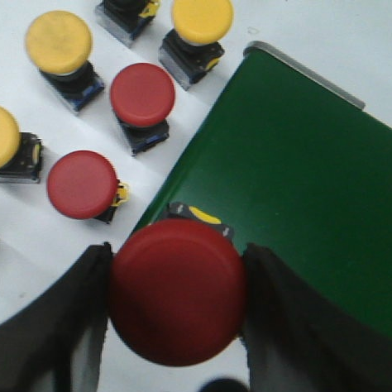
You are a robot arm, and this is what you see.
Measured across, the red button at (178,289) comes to 38 millimetres.
